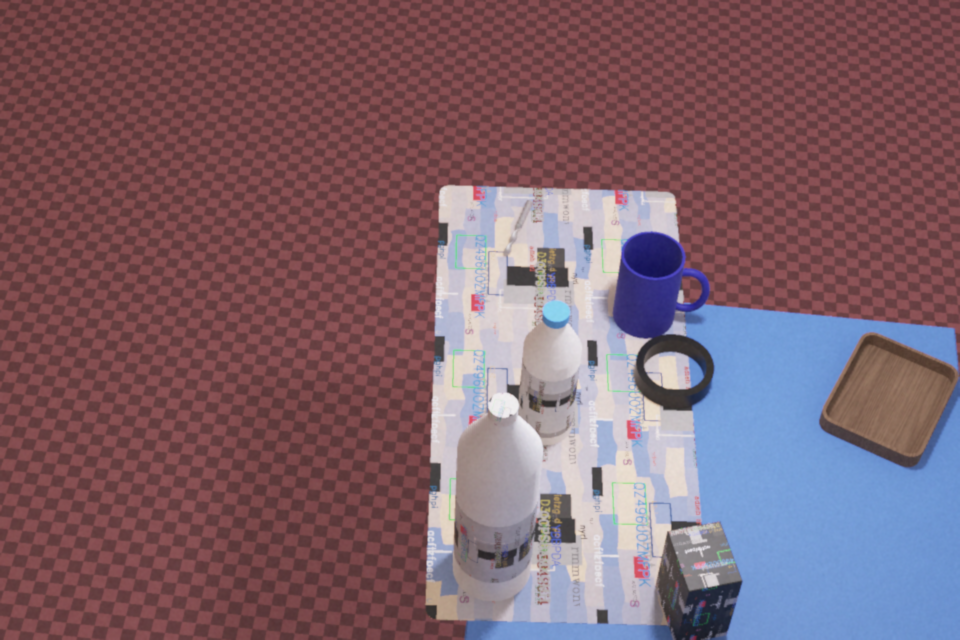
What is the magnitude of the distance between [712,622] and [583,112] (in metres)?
2.034

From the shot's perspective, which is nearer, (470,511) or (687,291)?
(470,511)

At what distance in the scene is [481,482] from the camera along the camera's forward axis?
1751 millimetres

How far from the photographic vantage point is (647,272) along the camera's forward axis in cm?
218.4

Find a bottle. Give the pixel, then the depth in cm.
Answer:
[550,375], 195.6 cm

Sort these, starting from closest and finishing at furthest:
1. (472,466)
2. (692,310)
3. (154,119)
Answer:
(472,466)
(692,310)
(154,119)

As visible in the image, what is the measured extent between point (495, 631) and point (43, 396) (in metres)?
1.587

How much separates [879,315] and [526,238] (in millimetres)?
1376

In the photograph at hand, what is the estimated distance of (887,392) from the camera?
212.6cm

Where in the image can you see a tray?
[888, 399]

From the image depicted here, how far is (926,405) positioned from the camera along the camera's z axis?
211.5 cm

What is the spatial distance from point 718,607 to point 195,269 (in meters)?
1.838

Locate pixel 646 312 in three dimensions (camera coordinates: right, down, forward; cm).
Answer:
(20.4, -0.9, 212.9)

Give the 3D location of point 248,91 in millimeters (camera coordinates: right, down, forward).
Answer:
(-502, -495, 3767)

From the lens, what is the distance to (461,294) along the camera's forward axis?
2.205 metres

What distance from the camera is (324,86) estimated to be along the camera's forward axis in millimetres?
3784

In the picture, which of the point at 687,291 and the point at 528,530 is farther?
the point at 687,291

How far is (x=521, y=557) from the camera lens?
1878 mm

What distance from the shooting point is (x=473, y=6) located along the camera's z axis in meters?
3.963
